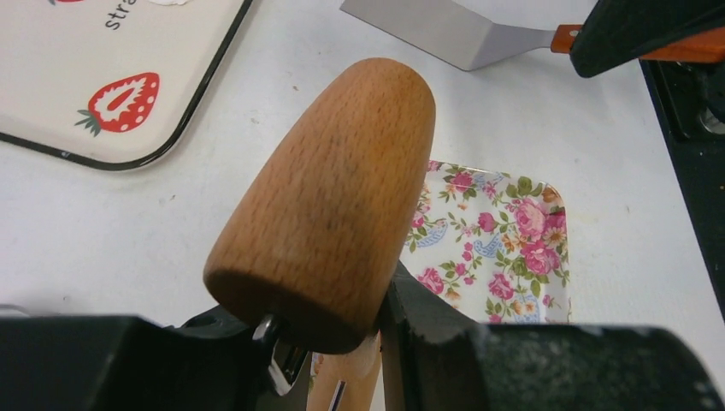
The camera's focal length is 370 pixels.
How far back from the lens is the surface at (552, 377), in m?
0.030 metres.
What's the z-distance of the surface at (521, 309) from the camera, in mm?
269 millimetres.
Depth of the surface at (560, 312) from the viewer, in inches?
10.3 inches.
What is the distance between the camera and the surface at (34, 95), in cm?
28.2 centimetres.
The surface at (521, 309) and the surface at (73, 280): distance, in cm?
31.4 centimetres.
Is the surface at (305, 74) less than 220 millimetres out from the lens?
No.
